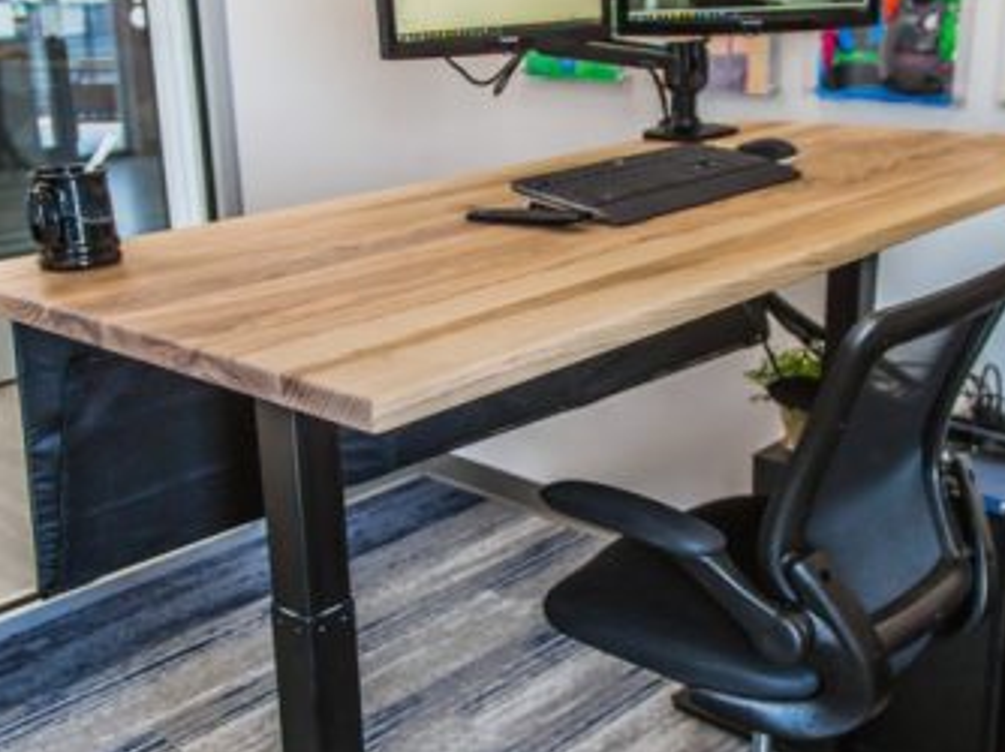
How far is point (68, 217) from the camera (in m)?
1.48
